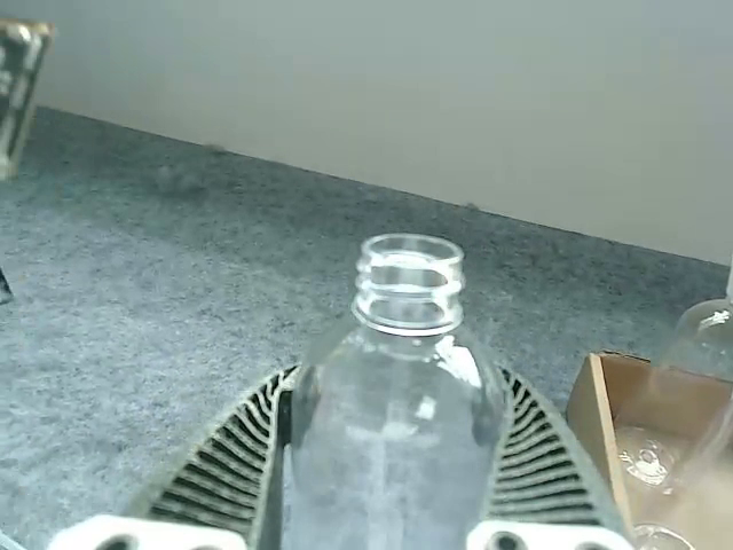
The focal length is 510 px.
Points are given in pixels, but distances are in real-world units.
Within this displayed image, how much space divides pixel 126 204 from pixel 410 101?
0.24 meters

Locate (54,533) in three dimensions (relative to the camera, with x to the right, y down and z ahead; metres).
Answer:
(-0.127, 0.100, 0.200)

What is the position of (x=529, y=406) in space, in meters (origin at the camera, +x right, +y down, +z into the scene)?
(0.031, 0.027, 0.106)

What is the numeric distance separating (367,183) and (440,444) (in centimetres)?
39.5

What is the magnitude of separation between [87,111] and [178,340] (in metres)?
0.35

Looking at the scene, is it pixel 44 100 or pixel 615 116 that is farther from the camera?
pixel 44 100

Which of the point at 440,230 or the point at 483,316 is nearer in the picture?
the point at 483,316

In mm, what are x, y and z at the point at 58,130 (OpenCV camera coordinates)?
(-301, -136, 485)

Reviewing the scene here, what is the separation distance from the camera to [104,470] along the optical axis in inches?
8.82

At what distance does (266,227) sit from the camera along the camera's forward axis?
0.40 meters

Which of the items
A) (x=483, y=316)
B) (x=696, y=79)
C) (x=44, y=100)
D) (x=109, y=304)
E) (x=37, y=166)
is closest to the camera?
(x=109, y=304)

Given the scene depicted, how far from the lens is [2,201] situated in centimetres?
37.7

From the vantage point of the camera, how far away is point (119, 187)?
1.361ft

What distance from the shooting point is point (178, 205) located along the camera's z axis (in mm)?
405

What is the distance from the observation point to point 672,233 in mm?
439

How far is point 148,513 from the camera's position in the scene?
3.01 inches

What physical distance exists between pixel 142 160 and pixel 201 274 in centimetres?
18.0

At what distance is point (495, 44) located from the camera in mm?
394

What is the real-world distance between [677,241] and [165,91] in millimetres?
477

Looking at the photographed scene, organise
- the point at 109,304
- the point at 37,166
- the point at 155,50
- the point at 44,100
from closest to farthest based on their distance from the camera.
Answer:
the point at 109,304 < the point at 37,166 < the point at 155,50 < the point at 44,100

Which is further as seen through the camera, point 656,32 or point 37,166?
point 37,166

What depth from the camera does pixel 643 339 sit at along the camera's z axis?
348 mm

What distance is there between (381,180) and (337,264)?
136 millimetres
